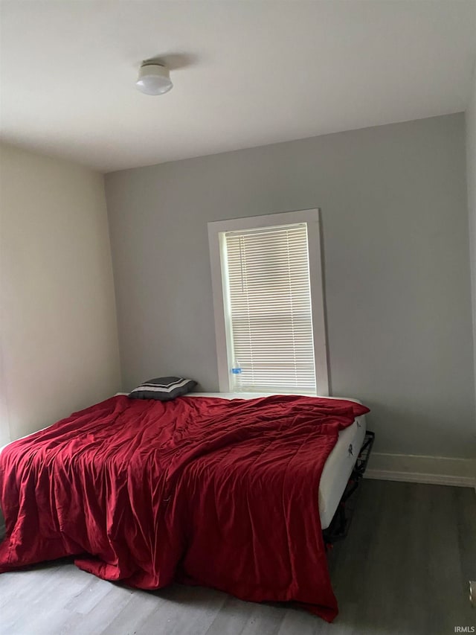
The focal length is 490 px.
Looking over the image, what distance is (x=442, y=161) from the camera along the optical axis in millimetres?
3170

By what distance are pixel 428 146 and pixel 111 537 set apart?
9.87 feet

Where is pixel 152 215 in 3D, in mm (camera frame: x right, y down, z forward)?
(-699, -836, 4008)

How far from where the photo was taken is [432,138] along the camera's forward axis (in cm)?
318

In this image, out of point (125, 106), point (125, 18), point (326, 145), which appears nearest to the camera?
point (125, 18)

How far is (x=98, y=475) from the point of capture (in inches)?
103

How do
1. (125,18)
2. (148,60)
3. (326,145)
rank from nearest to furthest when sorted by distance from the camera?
(125,18), (148,60), (326,145)

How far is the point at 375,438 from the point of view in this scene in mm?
3457

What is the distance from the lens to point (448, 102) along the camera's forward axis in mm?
2910

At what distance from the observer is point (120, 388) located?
14.0 ft

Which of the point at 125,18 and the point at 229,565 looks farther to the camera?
the point at 229,565

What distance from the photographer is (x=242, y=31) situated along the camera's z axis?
6.40ft

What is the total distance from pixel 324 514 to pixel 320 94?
7.08ft

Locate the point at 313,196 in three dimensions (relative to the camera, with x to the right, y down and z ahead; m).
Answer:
(0.54, -0.87, 3.49)

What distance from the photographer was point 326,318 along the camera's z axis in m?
3.53

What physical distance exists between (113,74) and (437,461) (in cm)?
304

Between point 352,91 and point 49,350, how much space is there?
258cm

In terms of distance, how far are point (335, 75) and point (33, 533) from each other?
9.62 ft

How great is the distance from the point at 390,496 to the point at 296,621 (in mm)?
1297

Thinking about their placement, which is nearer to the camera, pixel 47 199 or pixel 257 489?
pixel 257 489

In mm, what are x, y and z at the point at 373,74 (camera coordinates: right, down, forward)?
(681, -1216, 2449)

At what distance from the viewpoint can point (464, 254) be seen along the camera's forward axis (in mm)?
3160

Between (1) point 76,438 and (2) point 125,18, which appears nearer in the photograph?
(2) point 125,18
